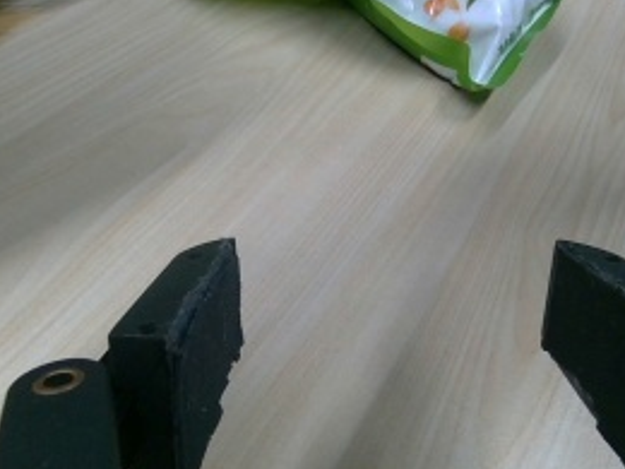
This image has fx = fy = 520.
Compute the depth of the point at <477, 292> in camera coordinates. ~19.0 centimeters
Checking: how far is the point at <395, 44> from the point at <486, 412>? ~21.1 centimeters
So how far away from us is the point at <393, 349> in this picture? ~17.4 centimeters
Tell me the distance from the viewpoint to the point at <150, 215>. ~20.6 centimeters
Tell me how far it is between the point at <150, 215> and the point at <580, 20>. ~29.7 centimeters
